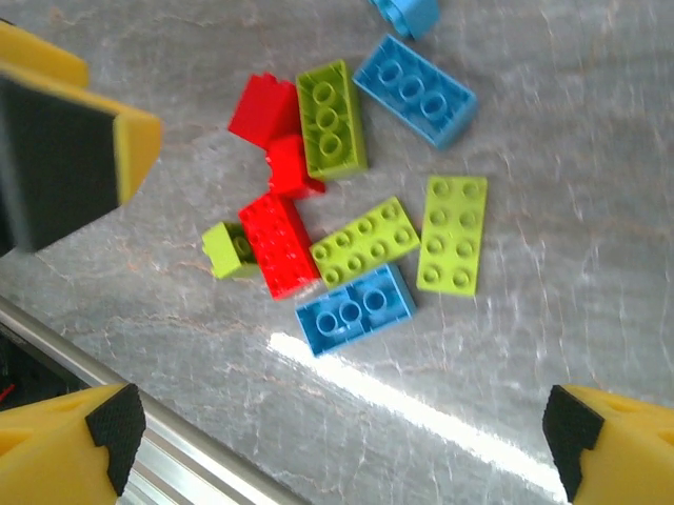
In a pixel editor, which arrow, left or right, would you hold to drag a marker placed on the light blue brick at 436,105 over to the lime brick at 326,88?
[A] left [B] right
A

Which side of the image has the lime-green studded plastic brick at 455,199 in it, left or right?
[A] right [B] left
A

To guard the light blue brick at 436,105 against a sideways collision with the lime brick at 326,88, on which side of the light blue brick at 436,105 should a bumper go, left or right?
[A] right [B] left
B

